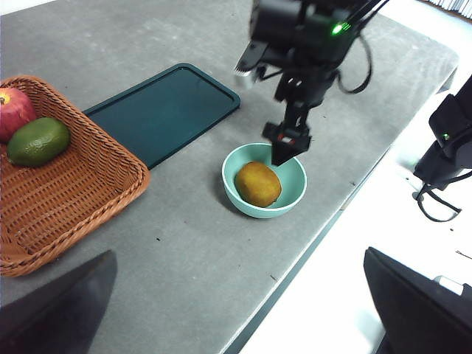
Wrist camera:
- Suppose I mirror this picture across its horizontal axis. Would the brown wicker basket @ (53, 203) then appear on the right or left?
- Left
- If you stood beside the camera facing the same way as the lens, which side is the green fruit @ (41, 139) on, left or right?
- Left
